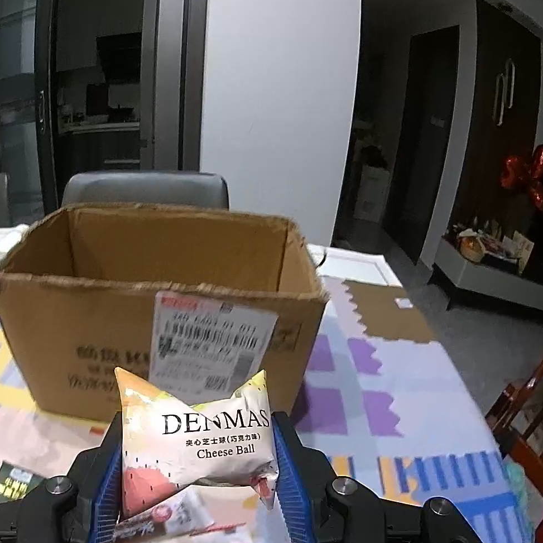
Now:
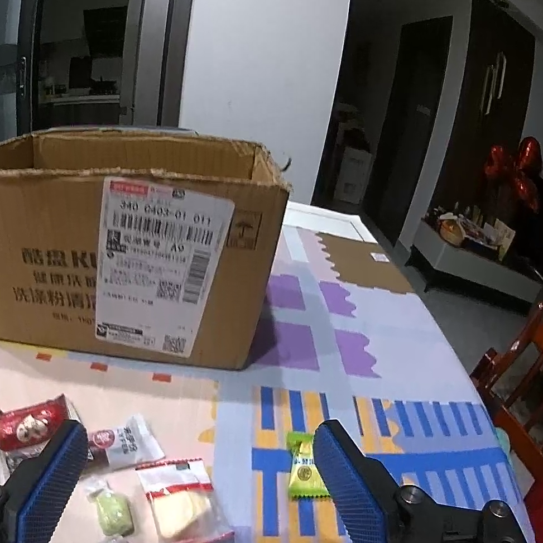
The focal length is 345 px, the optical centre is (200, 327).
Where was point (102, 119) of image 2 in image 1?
[122, 148]
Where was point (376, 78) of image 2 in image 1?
[389, 93]
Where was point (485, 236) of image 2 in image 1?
[504, 250]
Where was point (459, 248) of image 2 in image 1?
[479, 264]
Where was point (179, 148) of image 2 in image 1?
[214, 226]
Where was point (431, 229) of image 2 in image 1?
[451, 247]
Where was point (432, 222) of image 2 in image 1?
[452, 239]
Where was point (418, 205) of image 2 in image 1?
[437, 222]
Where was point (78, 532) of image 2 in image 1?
out of view
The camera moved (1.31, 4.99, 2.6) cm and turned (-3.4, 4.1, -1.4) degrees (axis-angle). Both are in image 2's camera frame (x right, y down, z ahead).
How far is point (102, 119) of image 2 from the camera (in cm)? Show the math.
In image 1: (122, 148)
Lens distortion: too large to triangulate
Depth by eye ≈ 283.8 cm
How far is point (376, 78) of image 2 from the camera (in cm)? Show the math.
In image 1: (389, 93)
Lens distortion: too large to triangulate
Depth by eye ≈ 251.1 cm
